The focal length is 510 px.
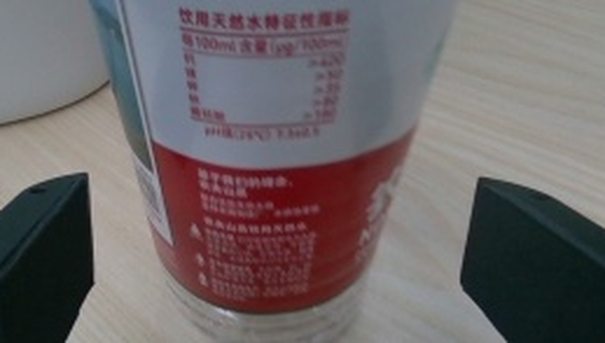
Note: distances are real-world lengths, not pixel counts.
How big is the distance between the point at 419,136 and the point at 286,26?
159 millimetres

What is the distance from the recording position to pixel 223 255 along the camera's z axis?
0.107 metres

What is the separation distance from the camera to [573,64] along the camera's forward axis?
25.4cm

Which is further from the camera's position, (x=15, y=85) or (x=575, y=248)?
(x=15, y=85)

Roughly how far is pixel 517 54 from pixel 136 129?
8.59 inches

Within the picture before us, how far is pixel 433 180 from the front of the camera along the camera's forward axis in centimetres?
20.3

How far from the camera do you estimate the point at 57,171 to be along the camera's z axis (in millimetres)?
197

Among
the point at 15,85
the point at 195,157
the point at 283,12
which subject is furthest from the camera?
the point at 15,85

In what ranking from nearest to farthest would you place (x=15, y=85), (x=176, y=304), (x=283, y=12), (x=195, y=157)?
(x=283, y=12), (x=195, y=157), (x=176, y=304), (x=15, y=85)

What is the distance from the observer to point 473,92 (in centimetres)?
23.8

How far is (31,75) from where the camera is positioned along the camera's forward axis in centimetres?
19.8

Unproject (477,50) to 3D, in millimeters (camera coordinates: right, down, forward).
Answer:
(83, -59, 260)

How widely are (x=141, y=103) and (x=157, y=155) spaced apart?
0.012 meters

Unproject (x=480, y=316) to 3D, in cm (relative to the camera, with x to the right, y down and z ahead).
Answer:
(5.4, 4.5, 16.7)

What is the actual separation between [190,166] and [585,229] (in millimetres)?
63

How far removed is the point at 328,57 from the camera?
0.073 metres

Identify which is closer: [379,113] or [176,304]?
[379,113]

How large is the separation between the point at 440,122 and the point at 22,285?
19.0cm

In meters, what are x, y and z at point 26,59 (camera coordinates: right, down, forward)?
(-0.112, -0.046, 0.192)

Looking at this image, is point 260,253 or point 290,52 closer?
point 290,52

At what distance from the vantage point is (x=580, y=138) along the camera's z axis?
0.221 metres

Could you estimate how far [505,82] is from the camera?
0.243 m
